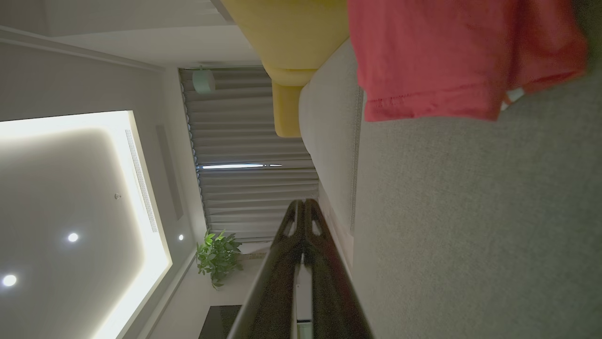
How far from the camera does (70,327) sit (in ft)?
6.68

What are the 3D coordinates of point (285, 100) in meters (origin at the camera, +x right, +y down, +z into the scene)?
(-0.184, -1.017, 2.674)

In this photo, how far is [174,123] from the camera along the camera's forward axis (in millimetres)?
3494

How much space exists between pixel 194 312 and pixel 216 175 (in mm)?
2047

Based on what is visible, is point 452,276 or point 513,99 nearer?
point 513,99

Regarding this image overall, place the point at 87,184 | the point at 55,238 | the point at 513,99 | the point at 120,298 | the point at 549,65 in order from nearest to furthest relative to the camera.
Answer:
1. the point at 549,65
2. the point at 513,99
3. the point at 55,238
4. the point at 87,184
5. the point at 120,298

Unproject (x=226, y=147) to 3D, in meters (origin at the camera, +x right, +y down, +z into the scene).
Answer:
(-1.203, -0.653, 3.735)

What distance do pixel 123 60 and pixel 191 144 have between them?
4.652 ft

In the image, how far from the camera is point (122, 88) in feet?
8.31

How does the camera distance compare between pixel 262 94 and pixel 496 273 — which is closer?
pixel 496 273

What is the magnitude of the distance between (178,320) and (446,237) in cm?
353.5

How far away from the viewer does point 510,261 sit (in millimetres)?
122

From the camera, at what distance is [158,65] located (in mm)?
3018

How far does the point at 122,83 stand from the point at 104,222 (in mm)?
1567

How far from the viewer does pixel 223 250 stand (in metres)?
3.45

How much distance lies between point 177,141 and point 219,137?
25.61 inches

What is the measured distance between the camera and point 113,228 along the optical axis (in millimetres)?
2636

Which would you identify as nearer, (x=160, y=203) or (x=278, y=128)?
(x=278, y=128)

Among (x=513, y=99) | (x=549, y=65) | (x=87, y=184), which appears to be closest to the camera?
(x=549, y=65)

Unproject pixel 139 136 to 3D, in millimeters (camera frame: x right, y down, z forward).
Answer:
(-2016, -640, 2854)

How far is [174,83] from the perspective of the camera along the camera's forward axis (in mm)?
3299

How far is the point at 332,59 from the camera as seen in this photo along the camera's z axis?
2.332 ft

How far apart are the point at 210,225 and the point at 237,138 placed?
167.6cm
